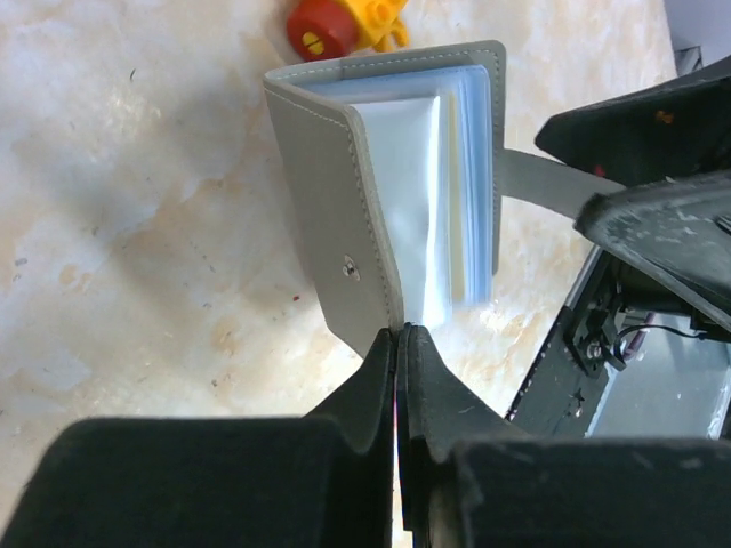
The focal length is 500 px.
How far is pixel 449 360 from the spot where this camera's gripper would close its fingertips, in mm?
159

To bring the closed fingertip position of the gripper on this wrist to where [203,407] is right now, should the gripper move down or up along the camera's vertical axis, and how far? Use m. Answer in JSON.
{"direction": "down", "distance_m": 0.033}

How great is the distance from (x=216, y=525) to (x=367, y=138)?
100 mm

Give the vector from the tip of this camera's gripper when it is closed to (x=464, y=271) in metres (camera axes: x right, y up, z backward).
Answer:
(0.021, 0.020, -0.013)

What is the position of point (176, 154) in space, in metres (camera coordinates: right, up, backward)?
(-0.068, 0.043, -0.184)

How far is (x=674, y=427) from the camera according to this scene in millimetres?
598

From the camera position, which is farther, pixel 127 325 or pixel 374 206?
pixel 127 325

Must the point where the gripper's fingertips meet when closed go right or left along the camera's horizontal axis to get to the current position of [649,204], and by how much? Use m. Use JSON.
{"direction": "right", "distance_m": 0.065}

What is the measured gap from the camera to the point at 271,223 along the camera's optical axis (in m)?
0.212

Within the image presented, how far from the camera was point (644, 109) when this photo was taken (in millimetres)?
165

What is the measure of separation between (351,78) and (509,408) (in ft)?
0.908

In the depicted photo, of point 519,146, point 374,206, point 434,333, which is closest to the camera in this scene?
point 374,206

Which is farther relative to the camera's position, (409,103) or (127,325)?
(127,325)

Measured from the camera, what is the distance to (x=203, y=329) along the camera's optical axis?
198 mm

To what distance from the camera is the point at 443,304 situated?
161 millimetres

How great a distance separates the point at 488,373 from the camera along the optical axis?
32.7cm

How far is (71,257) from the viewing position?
0.166m

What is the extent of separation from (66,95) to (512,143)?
25.0cm

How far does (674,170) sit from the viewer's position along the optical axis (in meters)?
0.178

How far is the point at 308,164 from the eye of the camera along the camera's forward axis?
0.461ft

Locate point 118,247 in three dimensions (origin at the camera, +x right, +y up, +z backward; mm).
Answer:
(-84, 9, -175)

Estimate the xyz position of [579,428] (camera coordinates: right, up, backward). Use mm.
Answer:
(186, -134, -413)

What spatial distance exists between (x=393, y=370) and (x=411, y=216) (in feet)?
0.145

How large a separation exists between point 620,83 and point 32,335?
1.503 feet

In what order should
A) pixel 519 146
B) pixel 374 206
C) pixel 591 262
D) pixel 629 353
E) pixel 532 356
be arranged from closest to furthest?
pixel 374 206, pixel 519 146, pixel 532 356, pixel 591 262, pixel 629 353

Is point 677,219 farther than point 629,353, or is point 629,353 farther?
point 629,353

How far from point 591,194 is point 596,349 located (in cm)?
29.9
